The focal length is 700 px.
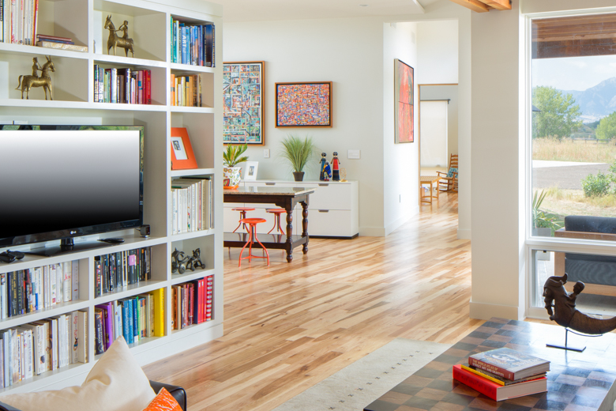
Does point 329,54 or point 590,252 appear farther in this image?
point 329,54

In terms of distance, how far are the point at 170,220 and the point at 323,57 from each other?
5486 millimetres

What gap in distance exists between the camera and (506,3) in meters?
4.79

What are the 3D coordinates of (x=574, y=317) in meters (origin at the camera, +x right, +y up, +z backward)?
(1.16, -0.49, -2.99)

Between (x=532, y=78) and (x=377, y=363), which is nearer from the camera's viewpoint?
(x=377, y=363)

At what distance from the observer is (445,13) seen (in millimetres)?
8385

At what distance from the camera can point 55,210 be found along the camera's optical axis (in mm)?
3784

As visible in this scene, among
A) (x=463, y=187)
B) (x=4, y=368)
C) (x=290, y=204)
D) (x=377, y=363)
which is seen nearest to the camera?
(x=4, y=368)

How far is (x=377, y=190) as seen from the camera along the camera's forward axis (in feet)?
30.5

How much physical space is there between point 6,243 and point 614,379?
2.84 m

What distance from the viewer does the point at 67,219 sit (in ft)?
12.6

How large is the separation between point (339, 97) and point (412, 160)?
252 centimetres

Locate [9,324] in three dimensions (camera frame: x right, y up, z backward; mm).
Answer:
(-1432, -571, -3482)

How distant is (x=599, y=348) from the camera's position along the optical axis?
3.11 metres

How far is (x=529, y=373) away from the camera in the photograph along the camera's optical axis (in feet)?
8.42

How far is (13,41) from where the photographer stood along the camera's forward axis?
348cm

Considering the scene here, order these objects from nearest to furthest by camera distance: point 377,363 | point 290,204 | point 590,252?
point 377,363 < point 590,252 < point 290,204

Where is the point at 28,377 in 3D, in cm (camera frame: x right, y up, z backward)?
(-141, -87, -366)

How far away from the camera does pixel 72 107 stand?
373 centimetres

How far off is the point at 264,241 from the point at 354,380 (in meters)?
4.09

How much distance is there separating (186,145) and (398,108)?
5712mm

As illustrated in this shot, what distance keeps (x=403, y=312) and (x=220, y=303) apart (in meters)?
1.48

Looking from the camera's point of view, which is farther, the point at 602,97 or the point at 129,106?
the point at 602,97
